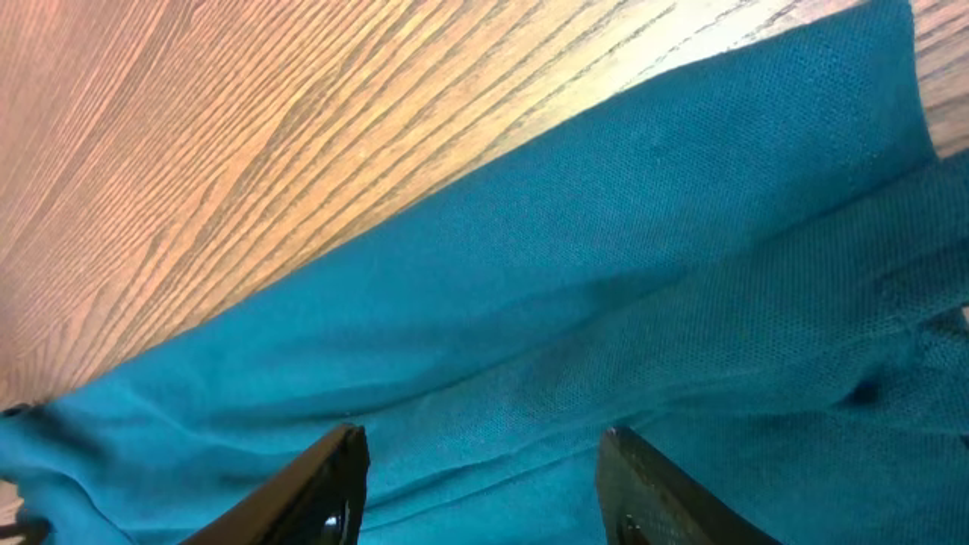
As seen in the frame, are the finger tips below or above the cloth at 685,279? below
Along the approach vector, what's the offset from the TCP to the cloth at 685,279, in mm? 73 mm
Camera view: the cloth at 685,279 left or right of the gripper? right
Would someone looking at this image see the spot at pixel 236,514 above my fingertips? no
